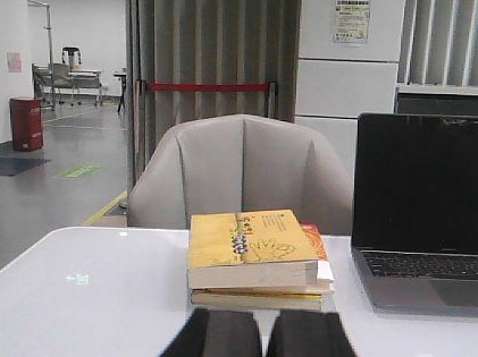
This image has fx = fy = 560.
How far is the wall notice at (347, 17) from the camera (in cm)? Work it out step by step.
Real span ~ 18.9 cm
Edge pixels: (334, 17), (369, 19)
Span in the image = sqrt((369 - 334)**2 + (19 - 17)**2) = 35 px
Depth = focal length * real span / span in the image = 560 * 18.9 / 35 = 302.4 cm
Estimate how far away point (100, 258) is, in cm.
79.4
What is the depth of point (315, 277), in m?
0.621
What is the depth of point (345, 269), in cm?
77.5
